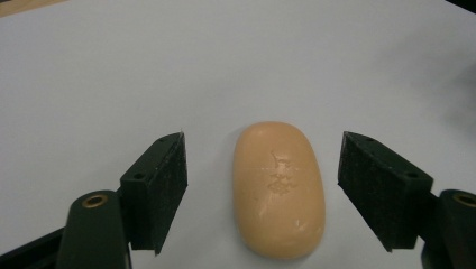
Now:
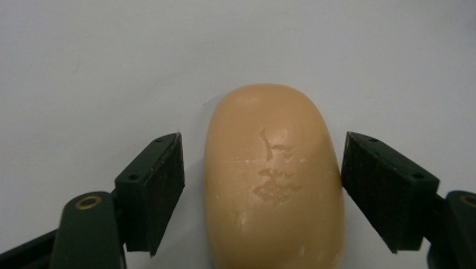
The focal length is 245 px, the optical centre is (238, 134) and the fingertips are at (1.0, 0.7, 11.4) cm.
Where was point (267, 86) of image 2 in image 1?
[274, 122]
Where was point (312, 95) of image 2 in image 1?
[304, 130]
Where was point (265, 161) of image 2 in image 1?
[274, 168]
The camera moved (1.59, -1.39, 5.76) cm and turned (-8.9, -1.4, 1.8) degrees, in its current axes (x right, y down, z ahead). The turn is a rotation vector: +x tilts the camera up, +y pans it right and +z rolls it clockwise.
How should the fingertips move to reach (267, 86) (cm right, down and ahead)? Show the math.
In image 1: (274, 122)
Lens distortion: small
Without the rotation = (274, 122) rotated by (8.9, 1.4, -1.8) degrees = (280, 82)
Parallax in x = 280 - 267 = 13 px
Pixels from centre = 280 - 238 = 42 px
Depth = (focal length * move right - pixels from centre * move ahead) / parallax = (245 * 1.59 - 42 * 5.76) / 13 = (389.55 - 241.92) / 13 = 147.63 / 13 = 11.4 cm
Right of the camera = (x - centre x) * depth / focal length = (267 - 238) * 11.4 / 245 = 1.3 cm
Down from the camera = (y - centre y) * depth / focal length = (86 - 134) * 11.4 / 245 = -2.2 cm
Offset = (right, down, depth) - fingertips = (1.3, -2.2, 11.4) - (1.0, 0.7, 11.4) = (0.3, -2.9, 0.0) cm
Between the fingers? no
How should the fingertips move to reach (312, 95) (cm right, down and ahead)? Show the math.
In image 1: (304, 130)
Lens distortion: small
Without the rotation = (304, 130) rotated by (8.9, 1.4, -1.8) degrees = (311, 89)
Parallax in y = 89 - 95 = -6 px, too small to triangulate
Estimated depth ~ 14.0 cm
Right of the camera = (x - centre x) * depth / focal length = (312 - 238) * 14.0 / 245 = 4.2 cm
Down from the camera = (y - centre y) * depth / focal length = (95 - 134) * 14.0 / 245 = -2.2 cm
Offset = (right, down, depth) - fingertips = (4.2, -2.2, 14.0) - (1.0, 0.7, 11.4) = (3.2, -2.9, 2.6) cm
Between the fingers? no
